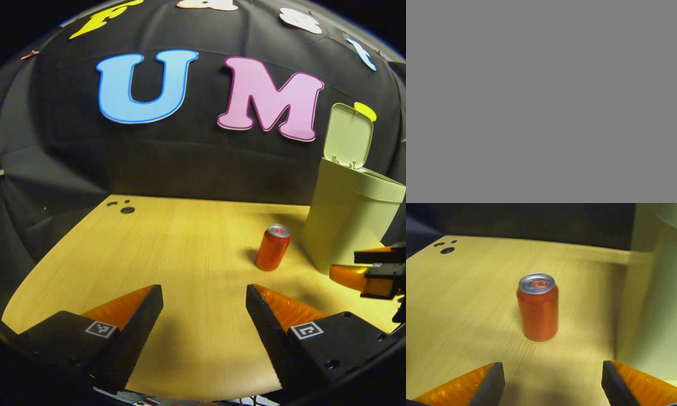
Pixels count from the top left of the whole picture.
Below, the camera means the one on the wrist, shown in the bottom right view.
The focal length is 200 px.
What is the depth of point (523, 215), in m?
0.585
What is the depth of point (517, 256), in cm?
59.2
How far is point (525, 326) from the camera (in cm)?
31.9
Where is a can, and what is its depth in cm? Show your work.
Location: (538, 307)
Endpoints: (518, 307), (558, 307)
Size in the image = 558 - 518 = 40 px
True size ~ 5.8 cm
Distance = focal length * true size / size in the image = 200 * 5.8 / 40 = 29.0 cm
